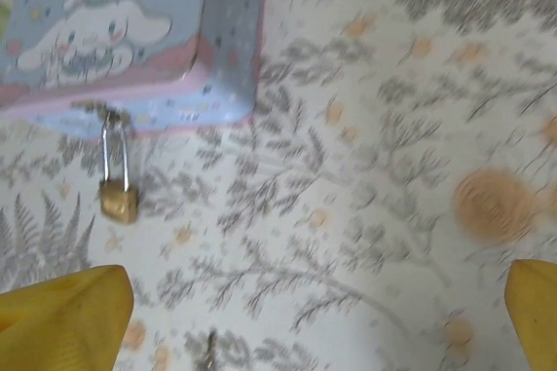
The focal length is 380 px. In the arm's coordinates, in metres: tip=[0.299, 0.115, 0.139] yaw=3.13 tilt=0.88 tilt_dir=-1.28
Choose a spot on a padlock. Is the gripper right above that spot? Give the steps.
Padlock: at (120, 197)
Where the gripper would land: (398, 285)
Gap right in the image ≈ -0.181 m
Gap up in the image ≈ 0.060 m
Image right, in the arm's axes = (cos(yaw), sin(yaw)) = (cos(3.13), sin(3.13)) = (-1.000, 0.012)
Image up, in the arm's axes = (-sin(yaw), cos(yaw)) = (-0.012, -1.000)
Move = gap right × image right + gap up × image up = -0.181 × (-1.000, 0.012) + 0.060 × (-0.012, -1.000) = (0.180, -0.062) m
Goal = tip + move = (0.299, 0.115) + (0.180, -0.062) = (0.479, 0.053) m
Distance to move = √(0.180² + (-0.062)²) = 0.190 m
Lined up (within 0.02 m)? 0.190 ≥ 0.02, so no
